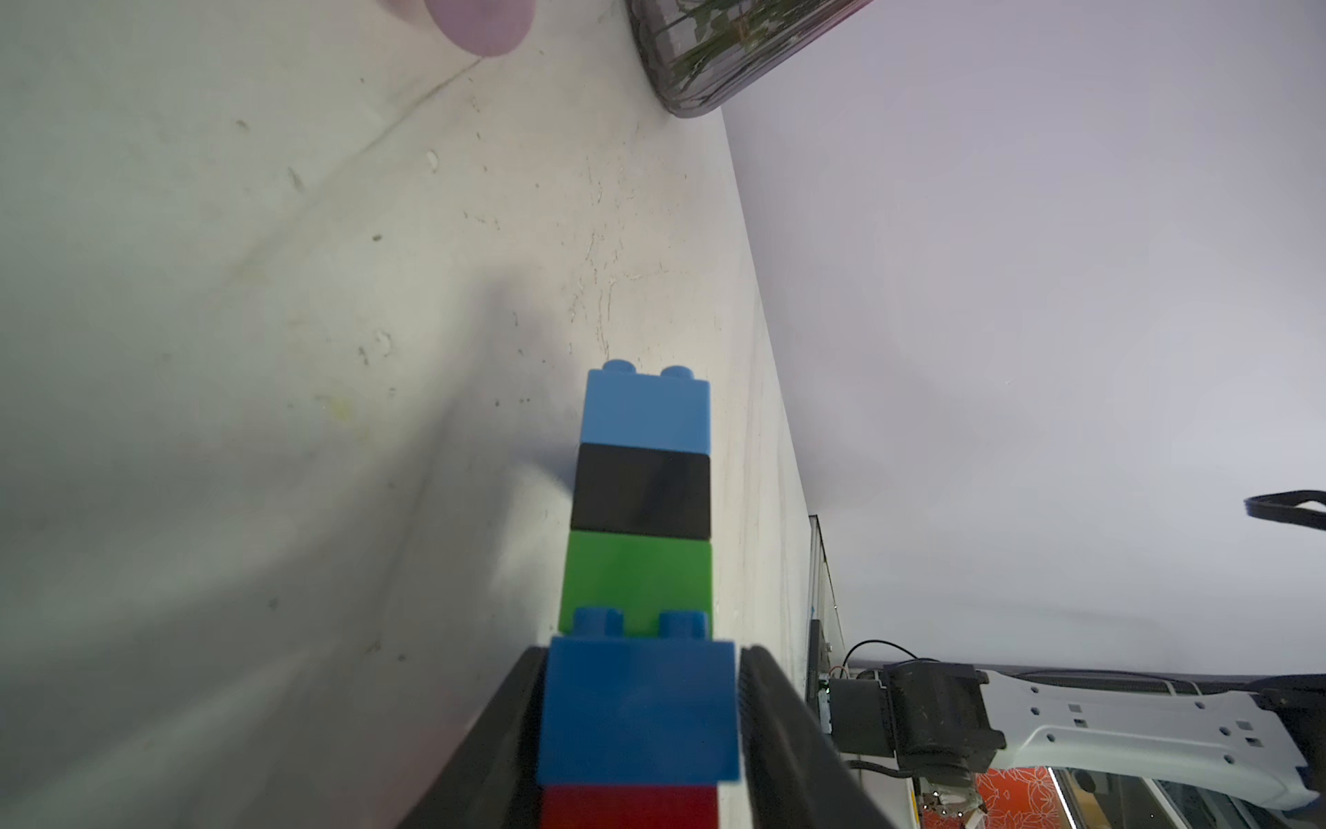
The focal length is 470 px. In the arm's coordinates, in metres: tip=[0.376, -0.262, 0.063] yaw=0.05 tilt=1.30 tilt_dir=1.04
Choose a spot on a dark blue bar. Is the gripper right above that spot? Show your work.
Dark blue bar: at (639, 709)
Going straight down, the gripper lands at: (489, 669)
Gap right in the picture ≈ -0.019 m (measured parallel to the ground, though from here the point appears right of the landing spot)
Gap up in the picture ≈ -0.005 m
Picture right, in the arm's axes = (cos(yaw), sin(yaw)) = (cos(0.05), sin(0.05)) = (0.999, 0.050)
Picture up, in the arm's axes = (-sin(yaw), cos(yaw)) = (-0.050, 0.999)
Move = gap right * picture right + gap up * picture up = -0.019 * (0.999, 0.050) + (-0.005) * (-0.050, 0.999) = (-0.019, -0.006) m
Target = tip + move = (0.376, -0.262) + (-0.019, -0.006) = (0.357, -0.268) m
Length of the move = sqrt((-0.019)^2 + (-0.006)^2) = 0.01992 m
Lined up (within 0.02 m)? 0.01992 < 0.02, so yes
